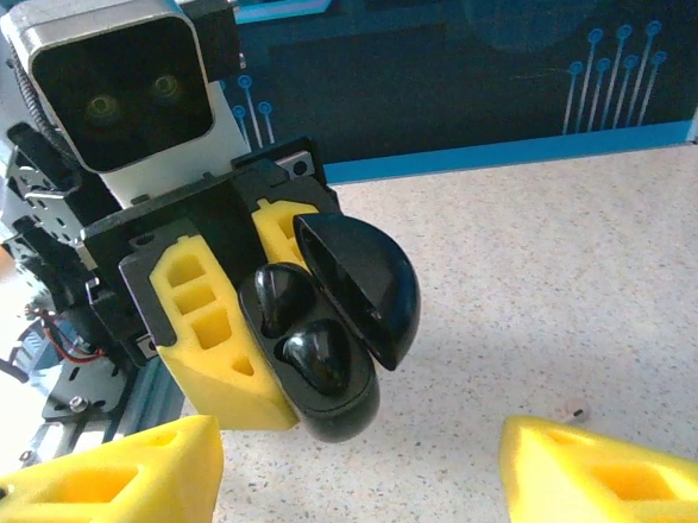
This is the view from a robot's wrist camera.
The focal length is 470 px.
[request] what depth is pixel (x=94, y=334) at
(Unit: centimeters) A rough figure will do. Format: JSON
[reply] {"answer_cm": 42}
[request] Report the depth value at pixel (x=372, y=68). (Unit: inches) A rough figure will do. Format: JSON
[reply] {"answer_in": 25}
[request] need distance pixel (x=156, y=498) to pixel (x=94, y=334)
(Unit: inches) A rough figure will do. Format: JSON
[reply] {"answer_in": 16}
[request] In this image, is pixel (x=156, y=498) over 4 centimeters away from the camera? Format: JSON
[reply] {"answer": true}
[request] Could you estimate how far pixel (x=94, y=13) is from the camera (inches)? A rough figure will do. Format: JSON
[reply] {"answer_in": 5}
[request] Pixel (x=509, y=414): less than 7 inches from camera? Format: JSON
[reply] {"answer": false}
